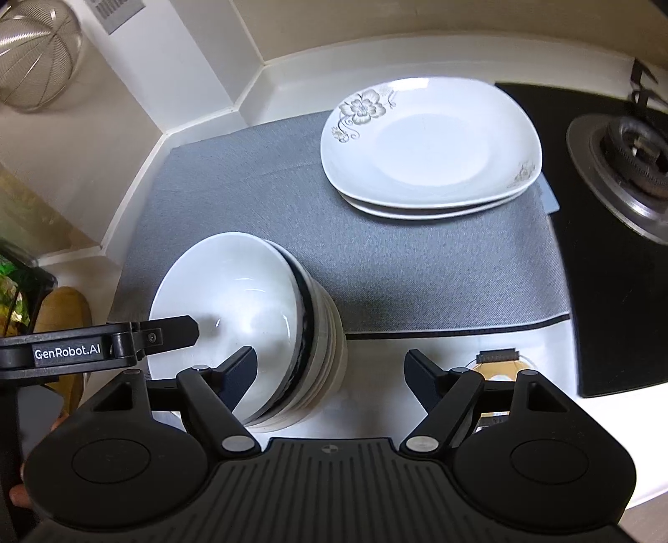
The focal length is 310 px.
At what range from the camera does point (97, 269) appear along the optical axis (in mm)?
384

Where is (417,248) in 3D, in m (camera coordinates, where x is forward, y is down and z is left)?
(0.267, -0.026, -0.078)

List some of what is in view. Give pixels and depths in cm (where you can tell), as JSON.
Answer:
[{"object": "grey mat", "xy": [417, 267], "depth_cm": 25.9}, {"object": "wire strainer", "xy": [33, 70]}, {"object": "gas burner", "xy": [630, 158]}]

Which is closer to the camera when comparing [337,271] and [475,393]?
[475,393]

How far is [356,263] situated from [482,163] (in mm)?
159

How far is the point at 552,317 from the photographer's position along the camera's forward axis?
197mm

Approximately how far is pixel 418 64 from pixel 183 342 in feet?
1.693

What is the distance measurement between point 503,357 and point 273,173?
1.057 feet

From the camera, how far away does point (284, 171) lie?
1.198 feet

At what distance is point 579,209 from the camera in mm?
227

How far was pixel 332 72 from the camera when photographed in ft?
1.485

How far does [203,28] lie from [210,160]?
20.7 cm

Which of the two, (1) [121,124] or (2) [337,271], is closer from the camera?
(2) [337,271]

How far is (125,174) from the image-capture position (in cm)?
37.8

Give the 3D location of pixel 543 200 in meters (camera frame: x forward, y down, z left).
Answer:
(0.239, -0.074, -0.204)

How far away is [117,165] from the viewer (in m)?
0.361

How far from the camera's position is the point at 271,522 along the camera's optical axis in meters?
0.036

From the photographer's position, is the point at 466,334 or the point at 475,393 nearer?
the point at 475,393
